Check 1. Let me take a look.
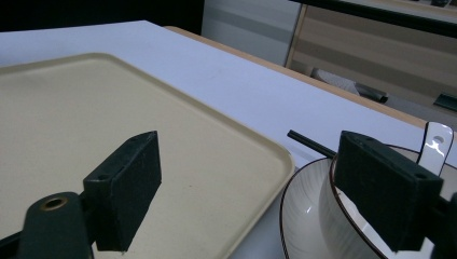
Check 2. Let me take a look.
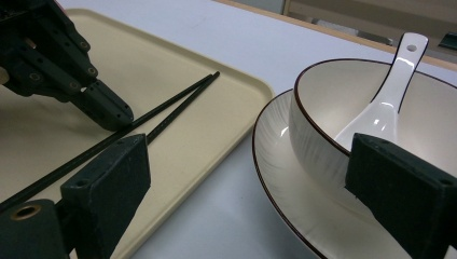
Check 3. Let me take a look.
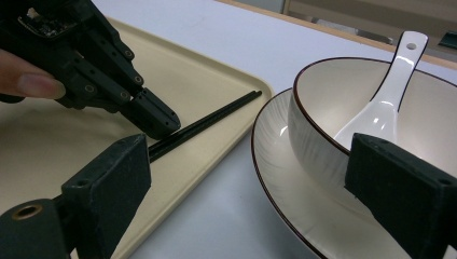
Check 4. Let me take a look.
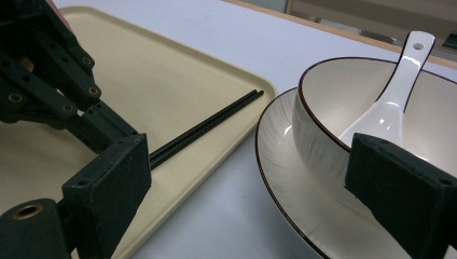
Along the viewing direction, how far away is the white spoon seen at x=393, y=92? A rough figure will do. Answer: 0.15 m
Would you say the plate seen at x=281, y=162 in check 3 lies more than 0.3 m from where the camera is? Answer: No
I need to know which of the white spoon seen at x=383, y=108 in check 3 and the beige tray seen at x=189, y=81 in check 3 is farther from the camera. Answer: The beige tray
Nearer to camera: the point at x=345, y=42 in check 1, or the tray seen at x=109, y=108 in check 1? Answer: The tray seen at x=109, y=108 in check 1
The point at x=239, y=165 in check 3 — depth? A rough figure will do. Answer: 0.18 m
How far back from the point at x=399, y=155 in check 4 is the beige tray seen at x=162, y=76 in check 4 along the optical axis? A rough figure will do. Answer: 0.19 m
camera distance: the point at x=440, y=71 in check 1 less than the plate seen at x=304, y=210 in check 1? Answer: No
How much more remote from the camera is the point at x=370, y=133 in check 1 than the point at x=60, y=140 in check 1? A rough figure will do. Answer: 0.09 m
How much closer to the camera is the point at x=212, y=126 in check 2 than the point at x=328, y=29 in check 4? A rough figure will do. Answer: 0.23 m
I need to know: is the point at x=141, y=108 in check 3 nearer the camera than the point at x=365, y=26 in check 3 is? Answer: Yes
